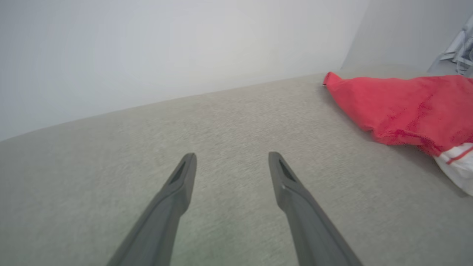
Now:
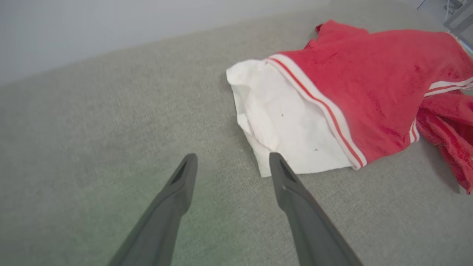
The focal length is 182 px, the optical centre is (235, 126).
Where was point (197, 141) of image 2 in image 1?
[239, 144]
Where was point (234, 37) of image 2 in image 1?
[264, 87]
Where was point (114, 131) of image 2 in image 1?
[183, 136]
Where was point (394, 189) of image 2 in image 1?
[410, 188]
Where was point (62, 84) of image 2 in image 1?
[150, 111]
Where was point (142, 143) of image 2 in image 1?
[202, 143]
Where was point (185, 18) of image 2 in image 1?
[227, 80]
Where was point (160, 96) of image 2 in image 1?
[213, 119]
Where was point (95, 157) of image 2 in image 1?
[170, 150]
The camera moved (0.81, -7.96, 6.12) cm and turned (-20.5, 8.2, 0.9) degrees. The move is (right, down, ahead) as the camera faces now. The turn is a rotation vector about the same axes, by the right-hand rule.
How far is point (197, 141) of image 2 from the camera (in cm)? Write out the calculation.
Match in image 1: (239, 144)
Lens distortion: small
With the camera's turn undone = (239, 144) rotated by (20.5, -8.2, -0.9) degrees = (212, 78)
Shift in y = 78 - 141 = -63 px
Pixels from centre = 78 - 126 = -48 px
Depth = (focal length * move down - pixels from centre * move ahead) / shift = (182 * (-7.96) - (-48) * 6.12) / (-63) = (-1448.72 - (-293.76)) / (-63) = -1154.96 / (-63) = 18.3 cm
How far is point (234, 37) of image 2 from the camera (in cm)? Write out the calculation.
Match in image 1: (264, 87)
Lens distortion: small
With the camera's turn undone = (264, 87) rotated by (20.5, -8.2, -0.9) degrees = (239, 10)
Shift in y = 10 - 37 = -27 px
Pixels from centre = 10 - 126 = -116 px
Depth = (focal length * move down - pixels from centre * move ahead) / shift = (182 * (-7.96) - (-116) * 6.12) / (-27) = (-1448.72 - (-709.92)) / (-27) = -738.8 / (-27) = 27.4 cm
